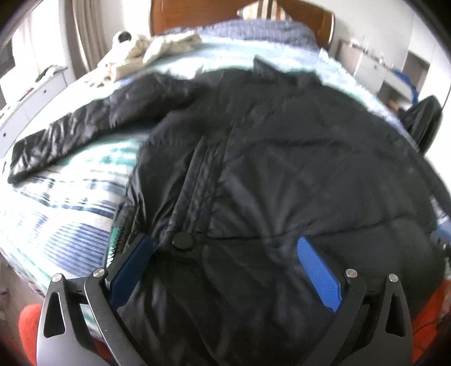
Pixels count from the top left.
Tell me which of the snap button at column 182, row 241 and the cream garment at column 146, row 47 is more distant from the lens.
cream garment

Not the length, the width: how wide is the snap button at column 182, row 241, in mm?
15

Find the distance between the black padded jacket at column 281, row 158 and the camera. (Unit: mm)
168

